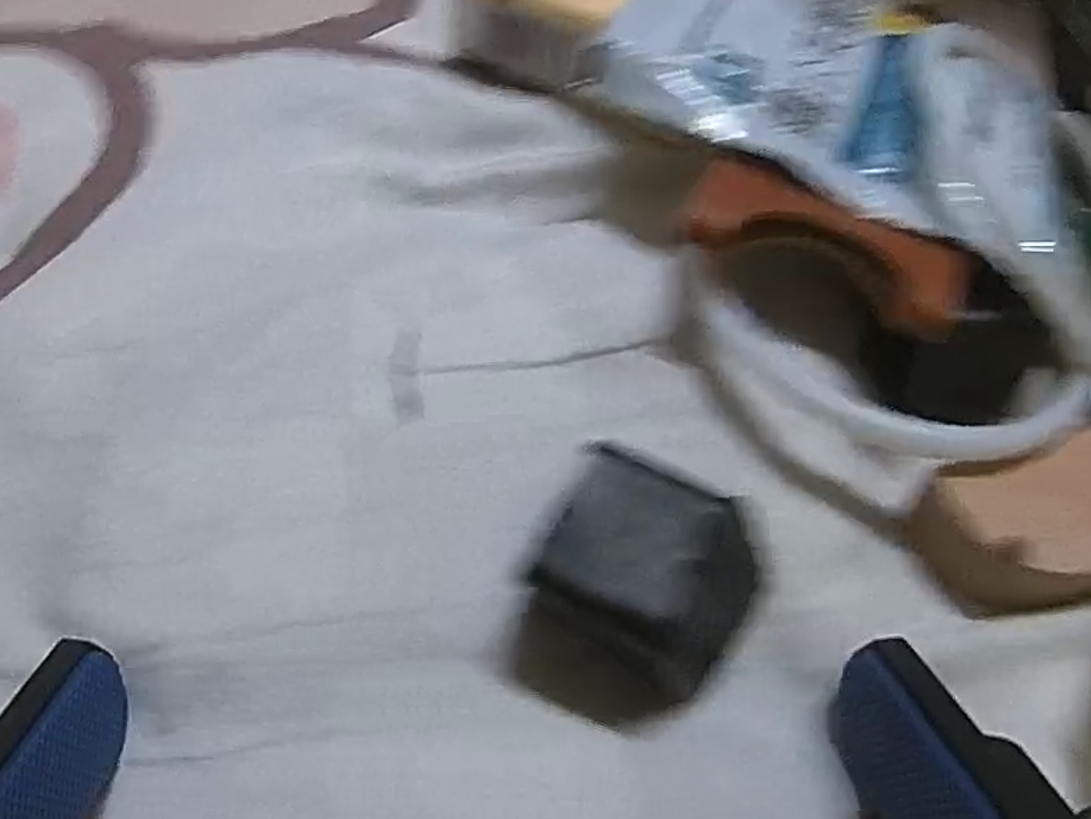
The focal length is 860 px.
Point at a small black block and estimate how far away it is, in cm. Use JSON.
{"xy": [641, 559], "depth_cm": 10.0}
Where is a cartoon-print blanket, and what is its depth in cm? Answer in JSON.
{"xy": [83, 263], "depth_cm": 15.0}
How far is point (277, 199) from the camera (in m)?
0.162
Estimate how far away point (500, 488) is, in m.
0.128
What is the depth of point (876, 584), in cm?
11.7
